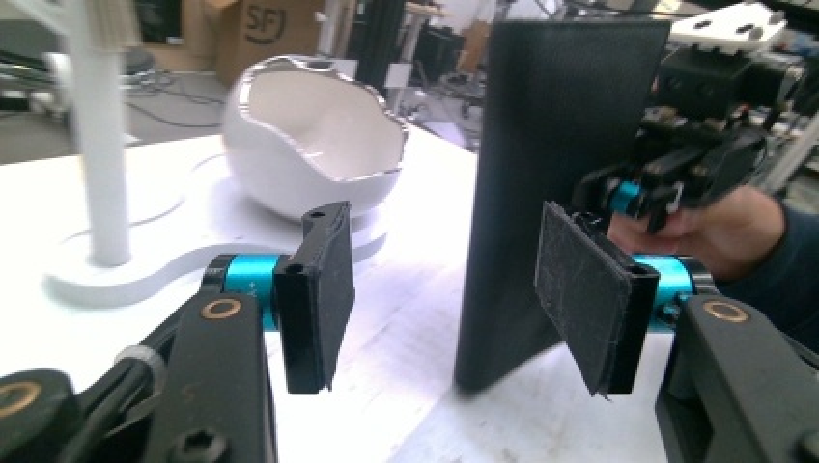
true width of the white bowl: 0.120 m
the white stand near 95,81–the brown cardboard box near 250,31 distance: 2.332 m
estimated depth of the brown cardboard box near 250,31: 2.180 m
